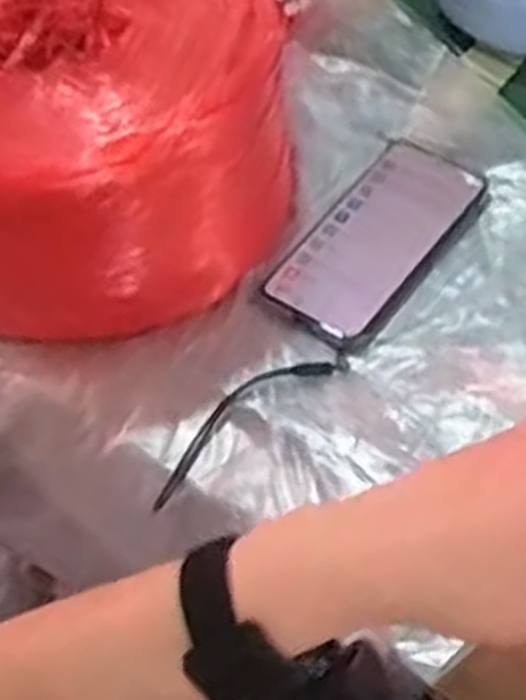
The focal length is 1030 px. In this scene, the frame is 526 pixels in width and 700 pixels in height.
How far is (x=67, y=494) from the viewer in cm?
64.5

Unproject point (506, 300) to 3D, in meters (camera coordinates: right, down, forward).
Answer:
(0.148, -0.029, 0.628)

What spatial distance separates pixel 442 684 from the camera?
48.0cm

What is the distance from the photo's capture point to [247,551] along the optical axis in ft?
1.272

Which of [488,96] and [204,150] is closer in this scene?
[204,150]

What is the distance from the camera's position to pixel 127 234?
0.598 metres

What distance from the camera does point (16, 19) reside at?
64.1 centimetres

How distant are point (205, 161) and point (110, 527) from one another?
0.240 metres

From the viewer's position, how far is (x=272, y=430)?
0.582 meters

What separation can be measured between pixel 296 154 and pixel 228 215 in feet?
0.352

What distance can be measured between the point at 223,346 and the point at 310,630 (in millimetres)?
270

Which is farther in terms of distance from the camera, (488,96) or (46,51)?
(488,96)

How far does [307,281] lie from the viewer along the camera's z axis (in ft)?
2.149

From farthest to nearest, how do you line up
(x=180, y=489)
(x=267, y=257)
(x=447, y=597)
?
1. (x=267, y=257)
2. (x=180, y=489)
3. (x=447, y=597)

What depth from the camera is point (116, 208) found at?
1.900 ft

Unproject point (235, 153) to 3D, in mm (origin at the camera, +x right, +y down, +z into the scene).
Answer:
(-14, -108, 597)

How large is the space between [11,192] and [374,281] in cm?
22.6

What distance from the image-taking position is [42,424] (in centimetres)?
61.4

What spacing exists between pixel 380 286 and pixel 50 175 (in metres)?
0.216

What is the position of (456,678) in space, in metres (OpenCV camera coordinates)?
(0.094, 0.160, 0.479)

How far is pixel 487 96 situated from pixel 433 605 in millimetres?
448

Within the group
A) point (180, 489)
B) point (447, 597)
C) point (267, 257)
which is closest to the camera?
point (447, 597)
